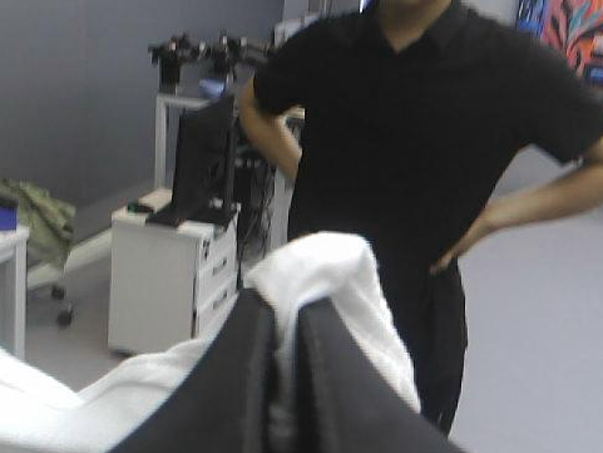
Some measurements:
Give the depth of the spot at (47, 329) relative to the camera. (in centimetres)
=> 312.5 centimetres
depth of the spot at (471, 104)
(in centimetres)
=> 103.3 centimetres
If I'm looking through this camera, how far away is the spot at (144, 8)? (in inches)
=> 149.9 inches
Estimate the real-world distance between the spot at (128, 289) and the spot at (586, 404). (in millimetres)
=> 2055 millimetres
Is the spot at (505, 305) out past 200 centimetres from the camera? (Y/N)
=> Y
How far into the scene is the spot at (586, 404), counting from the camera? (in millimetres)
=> 2773 millimetres
